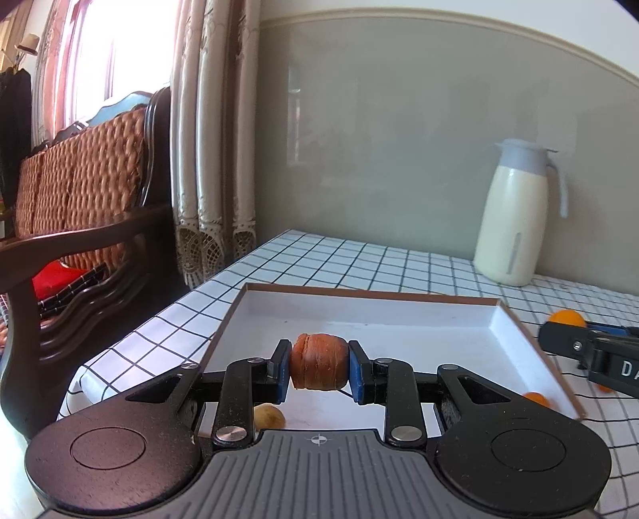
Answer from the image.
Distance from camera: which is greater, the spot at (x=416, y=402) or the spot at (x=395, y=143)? the spot at (x=395, y=143)
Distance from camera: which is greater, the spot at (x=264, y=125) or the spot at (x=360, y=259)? the spot at (x=264, y=125)
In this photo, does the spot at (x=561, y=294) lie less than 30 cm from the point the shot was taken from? no
